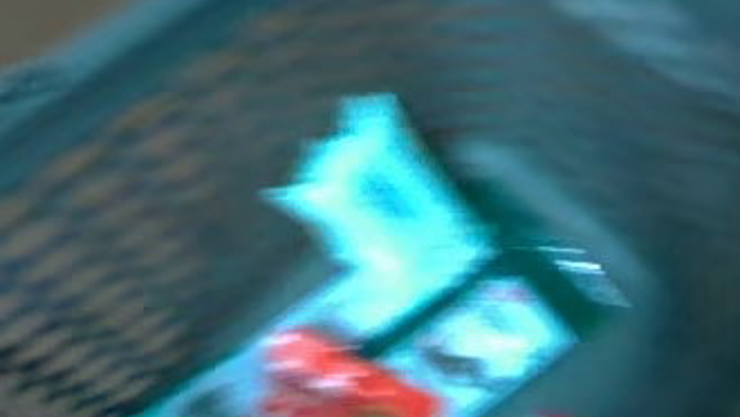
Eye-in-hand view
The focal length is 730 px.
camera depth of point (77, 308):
0.405m
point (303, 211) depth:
0.479m
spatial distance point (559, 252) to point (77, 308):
0.298m
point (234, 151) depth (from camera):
0.408m
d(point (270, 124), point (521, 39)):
0.159m
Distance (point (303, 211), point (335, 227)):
0.028m
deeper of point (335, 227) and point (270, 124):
point (335, 227)
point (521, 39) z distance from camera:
0.440m
